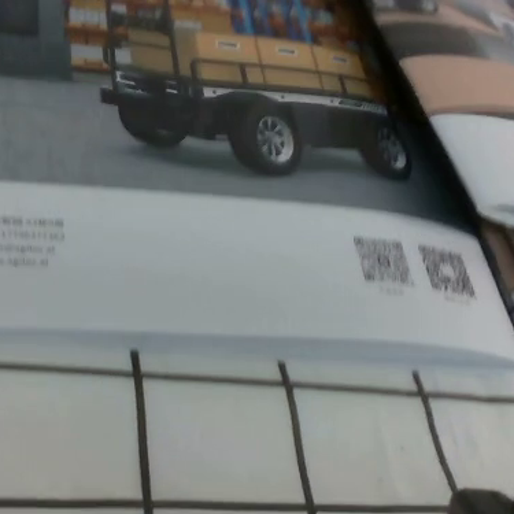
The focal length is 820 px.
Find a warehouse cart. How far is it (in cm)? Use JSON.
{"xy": [267, 119], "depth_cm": 31.3}
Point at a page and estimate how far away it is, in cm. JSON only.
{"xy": [213, 181], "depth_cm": 28.8}
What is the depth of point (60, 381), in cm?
24.0
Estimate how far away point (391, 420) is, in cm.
26.4
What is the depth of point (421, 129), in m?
0.339
